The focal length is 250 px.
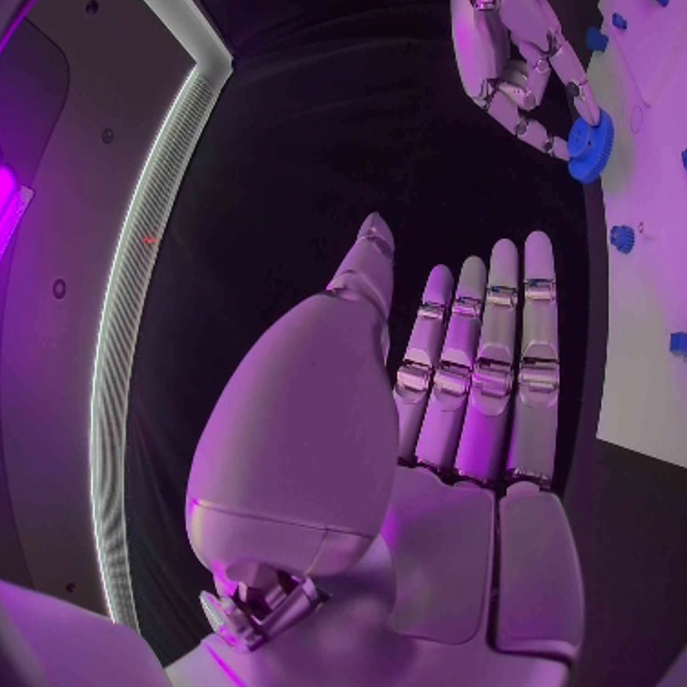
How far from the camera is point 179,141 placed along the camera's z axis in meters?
0.953

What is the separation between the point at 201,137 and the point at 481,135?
4.360 ft

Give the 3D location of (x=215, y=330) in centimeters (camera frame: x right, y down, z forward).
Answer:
(-41.2, -2.8, 74.9)

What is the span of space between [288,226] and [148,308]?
0.838m

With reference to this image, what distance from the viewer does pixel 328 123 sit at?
2.204 feet

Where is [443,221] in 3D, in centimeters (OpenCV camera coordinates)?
(22.3, -21.8, 50.0)

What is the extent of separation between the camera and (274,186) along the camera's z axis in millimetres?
726

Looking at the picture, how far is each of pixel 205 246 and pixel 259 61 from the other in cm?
90.6

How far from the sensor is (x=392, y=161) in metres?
0.568

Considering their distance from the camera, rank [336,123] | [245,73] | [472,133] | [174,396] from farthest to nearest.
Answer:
[245,73], [174,396], [336,123], [472,133]

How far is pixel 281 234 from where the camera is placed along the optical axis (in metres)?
0.684

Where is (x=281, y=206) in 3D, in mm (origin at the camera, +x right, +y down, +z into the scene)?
(-193, -328, 701)

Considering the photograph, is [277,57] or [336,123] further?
[277,57]

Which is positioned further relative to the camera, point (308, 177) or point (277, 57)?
point (277, 57)

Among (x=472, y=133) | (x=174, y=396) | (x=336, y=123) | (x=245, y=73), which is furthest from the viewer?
(x=245, y=73)

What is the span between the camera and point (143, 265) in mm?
959

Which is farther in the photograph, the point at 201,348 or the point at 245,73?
the point at 245,73

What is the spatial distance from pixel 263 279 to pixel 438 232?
0.481 meters

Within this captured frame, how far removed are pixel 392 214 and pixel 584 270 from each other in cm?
47.1

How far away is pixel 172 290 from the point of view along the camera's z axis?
2.943 ft

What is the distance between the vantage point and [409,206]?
0.538 m

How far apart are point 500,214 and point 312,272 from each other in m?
0.463

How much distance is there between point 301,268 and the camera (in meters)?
0.639
